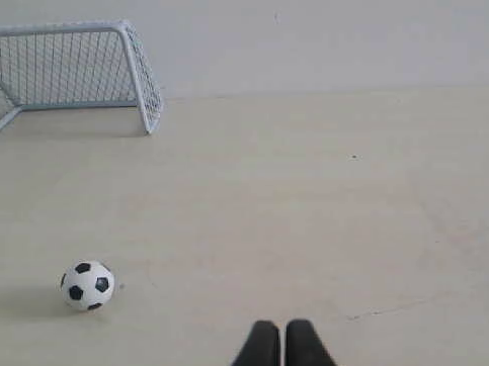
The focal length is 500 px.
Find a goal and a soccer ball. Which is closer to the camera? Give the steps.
Goal: pixel (90, 65), depth ≈ 61.4 cm
Soccer ball: pixel (88, 282), depth ≈ 34.4 cm
Compare the depths: 34.4 < 61.4
Answer: soccer ball
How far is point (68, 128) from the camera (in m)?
0.61
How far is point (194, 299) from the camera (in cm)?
36.6
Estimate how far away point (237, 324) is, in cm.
34.6
